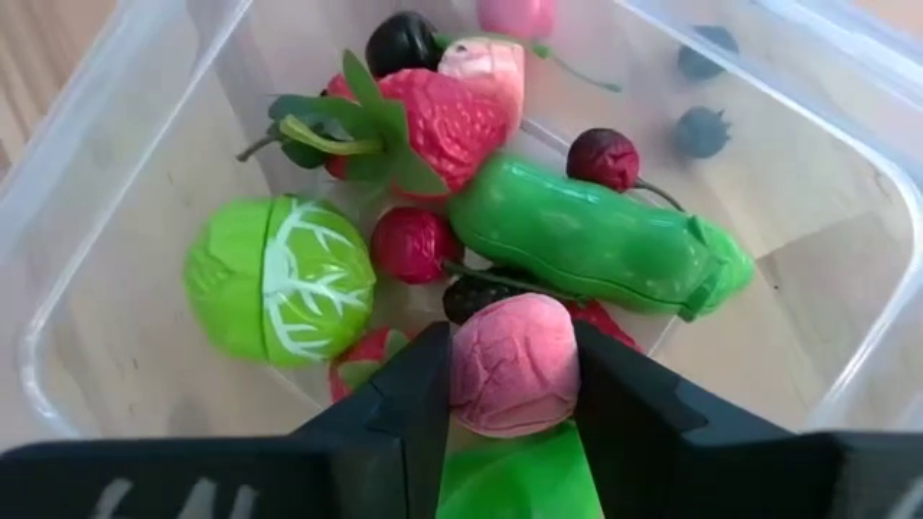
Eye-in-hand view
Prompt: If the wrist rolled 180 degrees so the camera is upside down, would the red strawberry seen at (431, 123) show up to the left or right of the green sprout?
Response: Left

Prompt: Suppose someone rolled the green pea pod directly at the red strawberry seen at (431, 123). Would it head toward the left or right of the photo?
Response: Left

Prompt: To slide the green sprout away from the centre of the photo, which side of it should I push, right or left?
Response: Right

